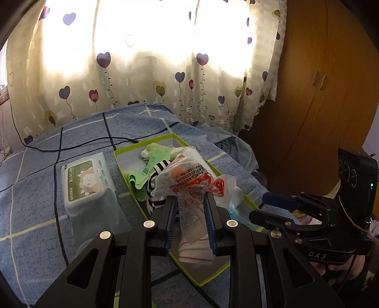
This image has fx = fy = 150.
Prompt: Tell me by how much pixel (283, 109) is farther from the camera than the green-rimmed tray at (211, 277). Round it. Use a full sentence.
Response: The additional distance from the camera to pixel (283, 109), beyond the green-rimmed tray at (211, 277), is 23 inches.

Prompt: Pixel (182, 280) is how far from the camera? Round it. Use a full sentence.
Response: From the viewpoint of this photo, pixel (182, 280) is 6 inches away.

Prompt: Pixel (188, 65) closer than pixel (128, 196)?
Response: No.

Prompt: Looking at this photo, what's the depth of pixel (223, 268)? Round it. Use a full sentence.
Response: The range from the camera to pixel (223, 268) is 6 inches.

